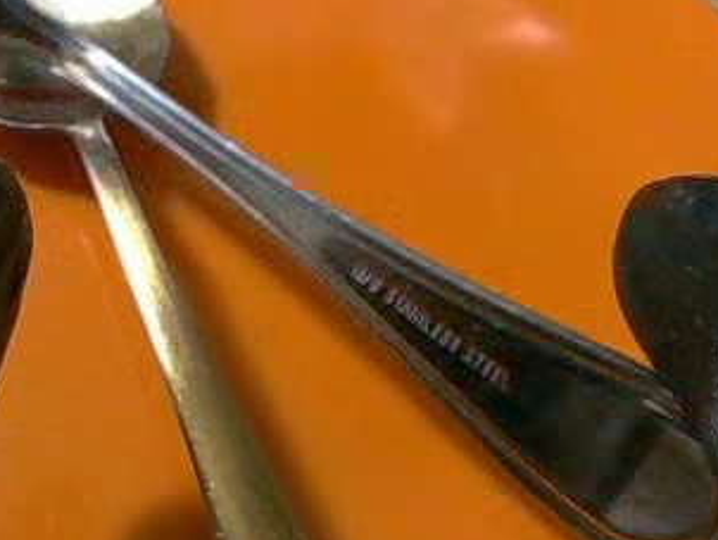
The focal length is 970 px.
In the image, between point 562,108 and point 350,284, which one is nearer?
point 350,284

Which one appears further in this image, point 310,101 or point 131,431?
point 310,101

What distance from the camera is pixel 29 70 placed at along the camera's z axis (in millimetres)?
148

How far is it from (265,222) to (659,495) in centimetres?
5.8

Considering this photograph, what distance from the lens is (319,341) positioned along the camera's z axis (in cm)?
13.0

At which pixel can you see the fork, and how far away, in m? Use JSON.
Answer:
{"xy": [234, 174], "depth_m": 0.132}

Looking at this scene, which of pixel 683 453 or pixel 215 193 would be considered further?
pixel 215 193

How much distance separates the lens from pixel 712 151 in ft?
0.51

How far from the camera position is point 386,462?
0.12 m

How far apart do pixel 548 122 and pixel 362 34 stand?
0.04m

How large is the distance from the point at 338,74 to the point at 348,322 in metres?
0.05

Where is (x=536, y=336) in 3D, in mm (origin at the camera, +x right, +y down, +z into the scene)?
(20, 7, 116)

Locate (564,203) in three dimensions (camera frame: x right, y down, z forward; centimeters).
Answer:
(3.1, -1.1, 15.0)

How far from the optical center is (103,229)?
0.14 meters

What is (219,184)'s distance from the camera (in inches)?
5.28

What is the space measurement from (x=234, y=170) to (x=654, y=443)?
62mm

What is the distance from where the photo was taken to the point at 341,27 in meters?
0.17

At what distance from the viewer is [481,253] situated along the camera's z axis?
143 mm
